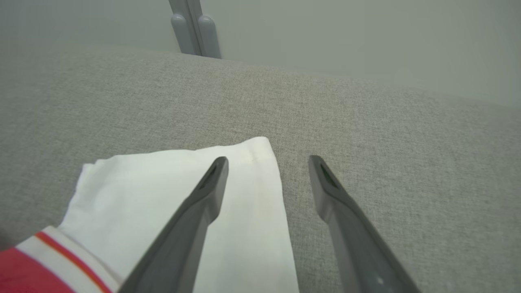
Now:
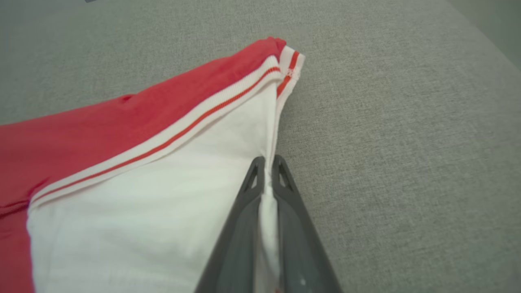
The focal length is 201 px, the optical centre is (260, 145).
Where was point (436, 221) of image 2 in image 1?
out of view
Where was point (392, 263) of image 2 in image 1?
out of view
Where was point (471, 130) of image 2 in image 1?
out of view
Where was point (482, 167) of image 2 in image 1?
out of view
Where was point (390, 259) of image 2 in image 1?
out of view
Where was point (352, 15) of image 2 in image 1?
out of view
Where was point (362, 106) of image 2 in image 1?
out of view
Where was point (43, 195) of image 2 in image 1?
out of view
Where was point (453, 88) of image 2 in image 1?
out of view
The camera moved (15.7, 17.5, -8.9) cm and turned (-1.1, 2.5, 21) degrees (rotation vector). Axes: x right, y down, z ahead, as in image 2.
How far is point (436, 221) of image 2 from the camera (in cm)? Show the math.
Same point in image 1: out of view, so can't triangulate
Depth by eye: about 10.8 cm
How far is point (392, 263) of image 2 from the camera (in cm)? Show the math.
Same point in image 1: out of view, so can't triangulate
Depth by eye: about 10.2 cm
